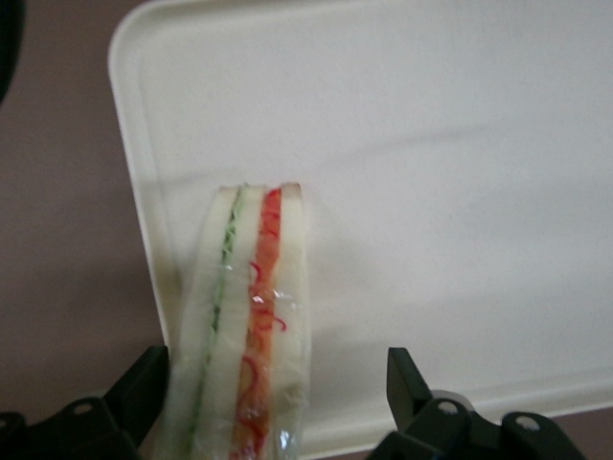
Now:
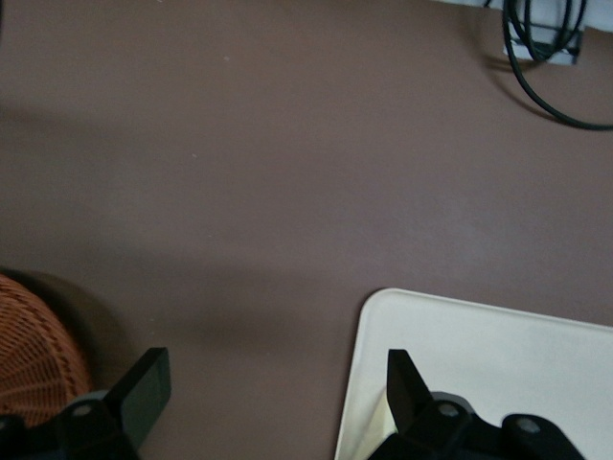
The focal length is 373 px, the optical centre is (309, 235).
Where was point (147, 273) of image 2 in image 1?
out of view
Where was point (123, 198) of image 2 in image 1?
out of view
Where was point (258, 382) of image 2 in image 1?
out of view
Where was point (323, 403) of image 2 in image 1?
[121, 271]
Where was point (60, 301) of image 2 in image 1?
out of view
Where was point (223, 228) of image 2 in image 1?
out of view
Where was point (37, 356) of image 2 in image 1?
out of view
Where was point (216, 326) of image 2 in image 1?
out of view
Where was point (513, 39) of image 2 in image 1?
out of view
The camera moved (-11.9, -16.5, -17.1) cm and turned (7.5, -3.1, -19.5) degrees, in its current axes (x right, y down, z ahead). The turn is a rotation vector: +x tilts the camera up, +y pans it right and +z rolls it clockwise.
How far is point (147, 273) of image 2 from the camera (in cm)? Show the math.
In image 1: out of view, so can't triangulate
Depth by eye: about 40.0 cm
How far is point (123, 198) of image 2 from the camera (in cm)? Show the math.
In image 1: out of view, so can't triangulate
Depth by eye: about 40.4 cm
